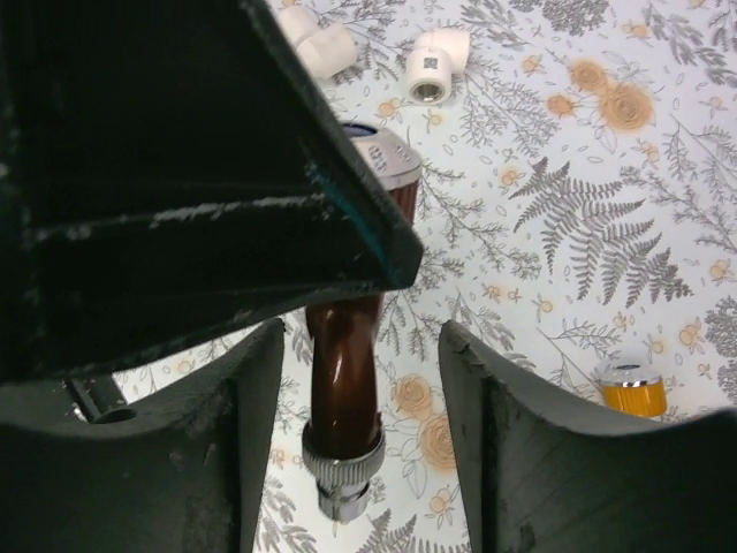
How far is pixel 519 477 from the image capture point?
7.5 cm

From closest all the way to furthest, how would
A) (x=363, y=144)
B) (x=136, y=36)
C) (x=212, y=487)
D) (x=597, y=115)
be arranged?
(x=136, y=36), (x=212, y=487), (x=363, y=144), (x=597, y=115)

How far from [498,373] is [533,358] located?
26.2 centimetres

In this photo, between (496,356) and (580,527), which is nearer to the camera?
(580,527)

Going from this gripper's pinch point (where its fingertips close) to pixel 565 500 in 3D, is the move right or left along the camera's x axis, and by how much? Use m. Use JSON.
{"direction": "right", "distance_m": 0.029}

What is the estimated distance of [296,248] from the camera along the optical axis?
8.7 centimetres

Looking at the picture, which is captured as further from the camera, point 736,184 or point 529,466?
point 736,184

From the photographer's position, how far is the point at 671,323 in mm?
343

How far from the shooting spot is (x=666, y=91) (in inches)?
15.04

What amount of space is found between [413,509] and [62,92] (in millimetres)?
329

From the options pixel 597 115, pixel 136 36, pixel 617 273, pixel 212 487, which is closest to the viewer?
pixel 136 36

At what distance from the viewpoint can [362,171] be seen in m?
0.085

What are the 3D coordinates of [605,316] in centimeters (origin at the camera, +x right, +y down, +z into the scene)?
(18.3, 2.9, 34.4)

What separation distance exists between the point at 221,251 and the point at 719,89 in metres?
0.474

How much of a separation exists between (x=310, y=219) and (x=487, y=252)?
0.289 meters

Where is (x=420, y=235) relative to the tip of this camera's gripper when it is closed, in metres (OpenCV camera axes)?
(0.045, -0.051, 0.207)

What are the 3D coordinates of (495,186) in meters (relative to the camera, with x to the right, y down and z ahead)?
(0.105, -0.075, 0.365)

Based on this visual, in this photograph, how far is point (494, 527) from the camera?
0.294 feet

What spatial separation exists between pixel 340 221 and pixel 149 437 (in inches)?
1.97

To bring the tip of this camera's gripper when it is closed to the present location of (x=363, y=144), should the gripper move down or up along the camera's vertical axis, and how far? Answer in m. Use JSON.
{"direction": "up", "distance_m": 0.049}

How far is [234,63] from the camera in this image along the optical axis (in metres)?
0.066

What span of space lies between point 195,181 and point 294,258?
0.080 ft

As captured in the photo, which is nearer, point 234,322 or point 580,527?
point 580,527

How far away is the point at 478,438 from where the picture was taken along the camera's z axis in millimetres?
100

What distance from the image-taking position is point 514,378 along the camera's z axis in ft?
0.312

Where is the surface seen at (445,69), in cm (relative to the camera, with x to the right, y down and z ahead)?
(6.1, -16.2, 34.9)

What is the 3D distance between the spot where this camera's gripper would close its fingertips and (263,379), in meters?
0.040
